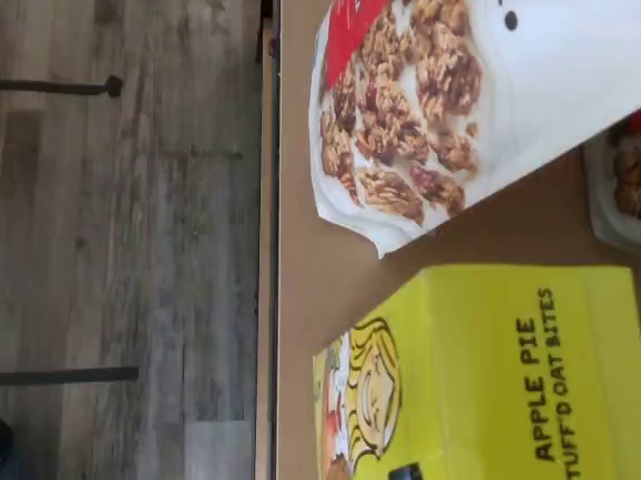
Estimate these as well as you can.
Could you check which is nearer to the camera, the spot at column 13, row 131 or the green box located at column 500, row 387? Use a full sentence. Answer: Comparing how far the spot at column 13, row 131 and the green box located at column 500, row 387 are from the camera, the nearer is the green box located at column 500, row 387.
How far is the white granola bag located at column 444, row 98 located from the green box located at column 500, row 387? Use a full sentence. Answer: In the real scene, the white granola bag located at column 444, row 98 and the green box located at column 500, row 387 are separated by 3.8 inches, point to point.
Find the real distance, not the image one, between the top shelf located at column 295, row 285 and the spot at column 278, row 395. Use a full sentence. Answer: The vector from the top shelf located at column 295, row 285 to the spot at column 278, row 395 has a length of 1.9 inches.
Of the top shelf located at column 295, row 285 and the white granola bag located at column 444, row 98, which is a longer way from the camera? Use a full sentence. Answer: Between the top shelf located at column 295, row 285 and the white granola bag located at column 444, row 98, the more distant from the lens is the top shelf.
